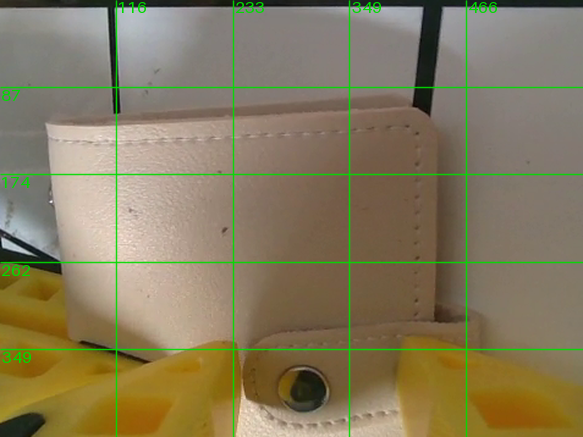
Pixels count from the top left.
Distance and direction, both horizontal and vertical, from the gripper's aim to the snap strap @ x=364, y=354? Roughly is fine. Right 8 mm, up 3 mm.
